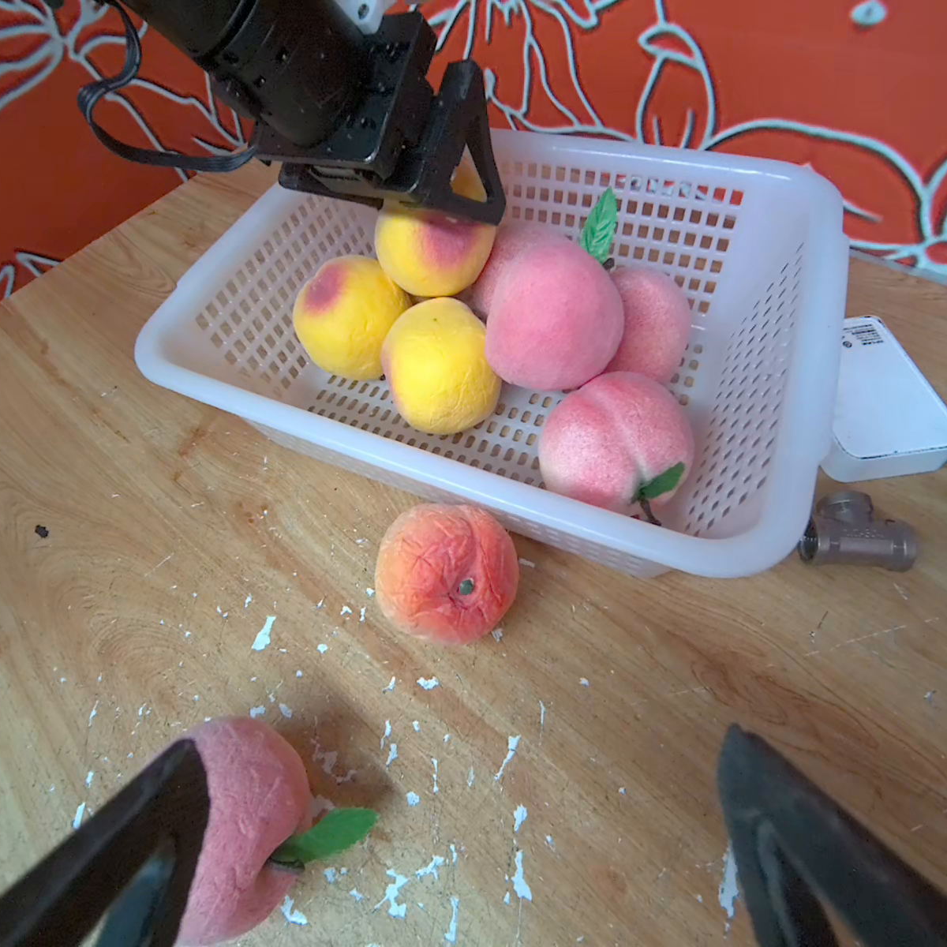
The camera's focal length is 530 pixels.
| finger alignment to the pink peach near (656, 310) | 11.1 centimeters to the right, 2.3 centimeters up |
| the basket near (730, 222) left-right relation to gripper | right |
| the leaf near (346, 826) lateral position vs fingertips | 5.2 centimeters to the left |
